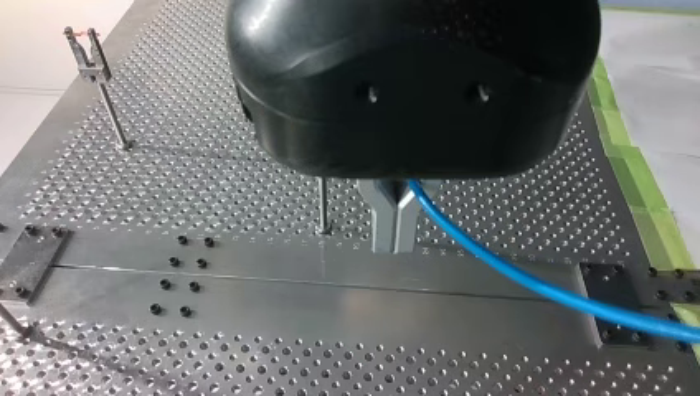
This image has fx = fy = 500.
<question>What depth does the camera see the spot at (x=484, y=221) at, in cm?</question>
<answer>Around 60.7 cm.</answer>
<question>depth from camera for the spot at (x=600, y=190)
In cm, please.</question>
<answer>Around 64.9 cm.</answer>
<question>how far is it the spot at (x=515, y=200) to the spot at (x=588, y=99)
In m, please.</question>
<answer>Straight line: 0.273 m.</answer>
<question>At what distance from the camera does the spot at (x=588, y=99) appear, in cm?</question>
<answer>Close to 78.5 cm.</answer>
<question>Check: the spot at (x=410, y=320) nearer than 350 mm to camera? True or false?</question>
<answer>false</answer>
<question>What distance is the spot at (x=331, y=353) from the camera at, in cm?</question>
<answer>I'd estimate 48.6 cm.</answer>
